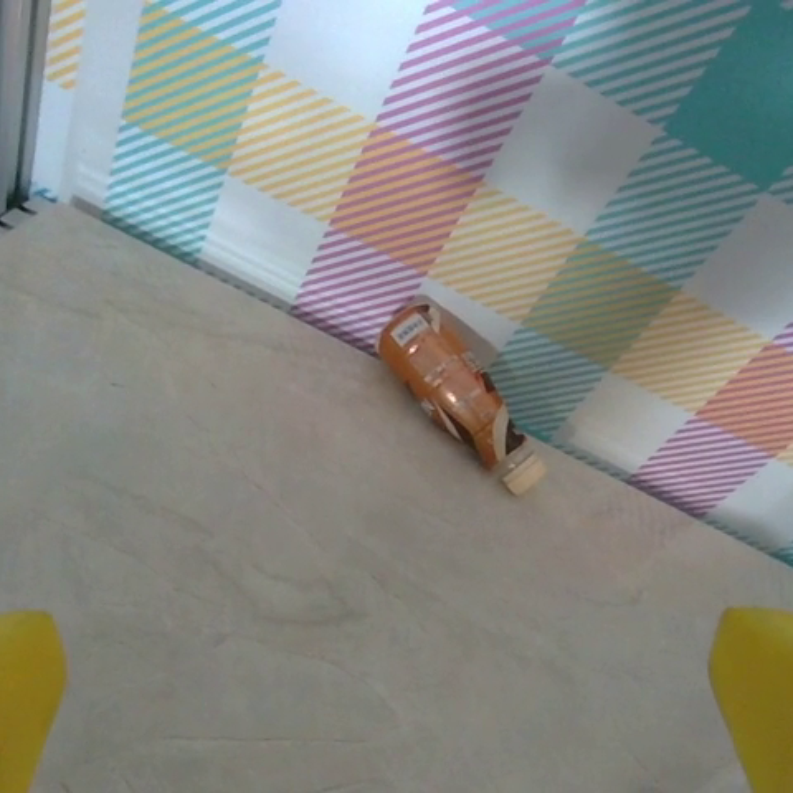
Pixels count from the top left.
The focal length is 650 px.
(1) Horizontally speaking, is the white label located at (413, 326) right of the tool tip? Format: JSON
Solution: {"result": true}
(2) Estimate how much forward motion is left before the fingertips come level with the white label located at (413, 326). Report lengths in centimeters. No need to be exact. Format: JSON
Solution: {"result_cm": 40}
